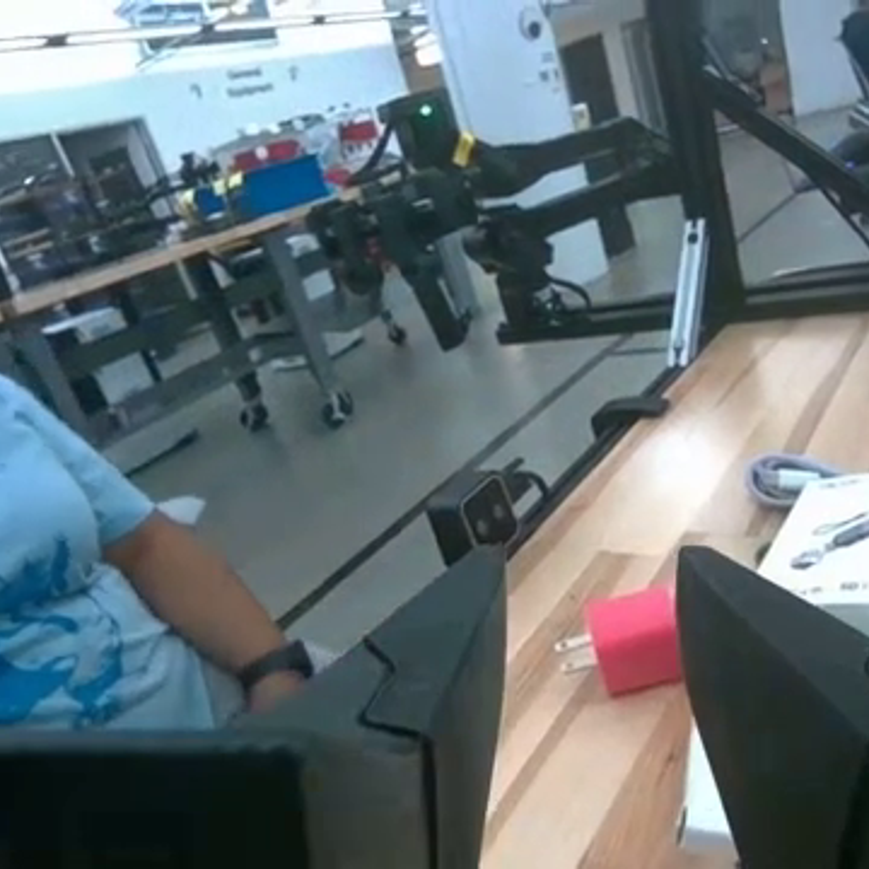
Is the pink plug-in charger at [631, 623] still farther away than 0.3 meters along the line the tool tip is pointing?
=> No
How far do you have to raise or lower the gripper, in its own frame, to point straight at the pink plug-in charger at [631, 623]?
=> For the arm to point straight at the pink plug-in charger at [631, 623], its up/down shift in the end effector's frame is 139 millimeters down.
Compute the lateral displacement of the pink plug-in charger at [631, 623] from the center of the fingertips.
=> Relative to the jaws, the side-to-side position of the pink plug-in charger at [631, 623] is 38 millimeters right.
